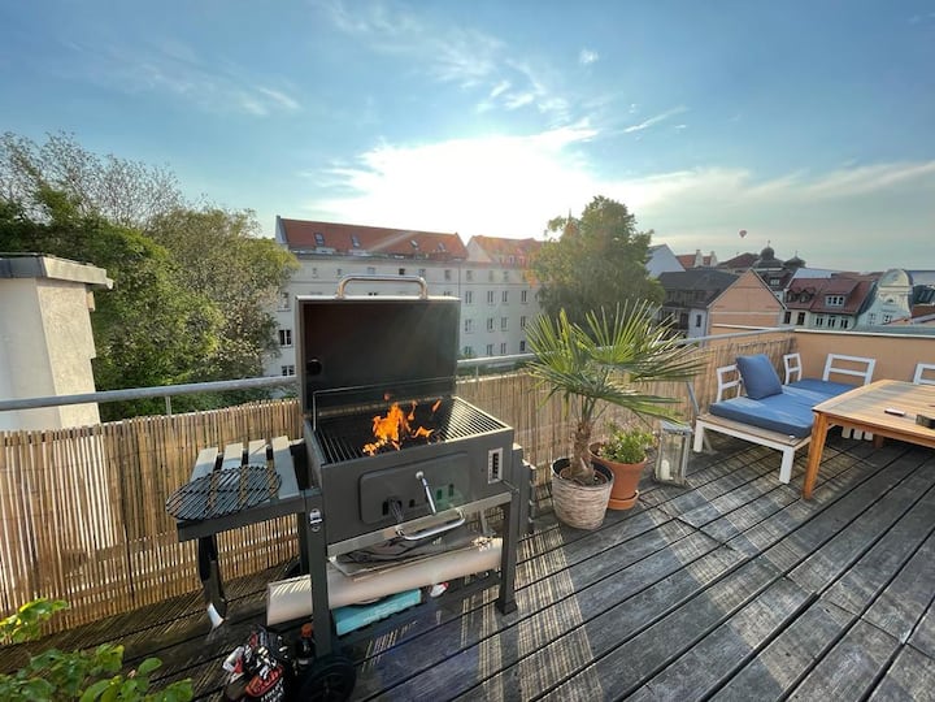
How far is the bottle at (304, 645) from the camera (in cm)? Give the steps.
Endpoints: (304, 623), (304, 668)
Real span ≈ 16.8 cm
Span in pixels = 668 - 623 = 45 px
Focal length ≈ 390 px
Distance = focal length · real span / span in pixels = 390 · 16.8 / 45 = 145.6 cm
